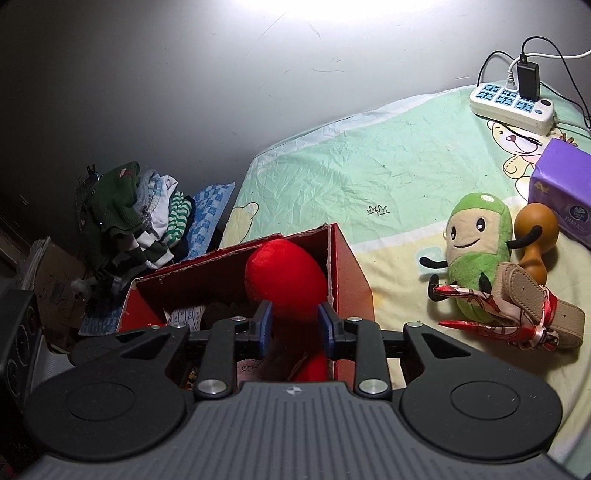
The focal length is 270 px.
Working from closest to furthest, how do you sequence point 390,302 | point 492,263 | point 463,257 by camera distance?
point 492,263
point 463,257
point 390,302

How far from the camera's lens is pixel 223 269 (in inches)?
11.07

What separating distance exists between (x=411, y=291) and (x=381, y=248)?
0.075m

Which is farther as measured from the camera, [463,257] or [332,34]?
[332,34]

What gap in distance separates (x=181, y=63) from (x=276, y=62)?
22.2cm

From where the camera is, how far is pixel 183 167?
74.1cm

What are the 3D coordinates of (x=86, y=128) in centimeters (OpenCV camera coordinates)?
(-66.6, -35.5, 63.4)

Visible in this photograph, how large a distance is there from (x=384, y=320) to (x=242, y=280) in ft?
0.527

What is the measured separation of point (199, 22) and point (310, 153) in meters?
0.383

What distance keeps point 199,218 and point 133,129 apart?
34.8 centimetres

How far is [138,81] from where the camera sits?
0.521 meters

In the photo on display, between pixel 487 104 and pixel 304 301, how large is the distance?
452 millimetres

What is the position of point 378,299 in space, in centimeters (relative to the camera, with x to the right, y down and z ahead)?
(9.4, 6.7, 29.8)

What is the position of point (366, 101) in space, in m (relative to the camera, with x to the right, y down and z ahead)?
(0.152, -0.299, 0.527)

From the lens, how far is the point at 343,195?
430 mm

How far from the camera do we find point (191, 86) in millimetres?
541

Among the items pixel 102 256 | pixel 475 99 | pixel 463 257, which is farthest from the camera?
pixel 102 256

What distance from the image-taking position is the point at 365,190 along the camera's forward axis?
41.3 centimetres

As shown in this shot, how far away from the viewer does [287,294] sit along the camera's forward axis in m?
0.191

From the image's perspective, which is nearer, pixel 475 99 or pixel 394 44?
pixel 475 99

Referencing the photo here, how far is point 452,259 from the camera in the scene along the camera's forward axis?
23.4 centimetres

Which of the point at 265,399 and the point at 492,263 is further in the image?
the point at 492,263

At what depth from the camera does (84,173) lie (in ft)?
2.601
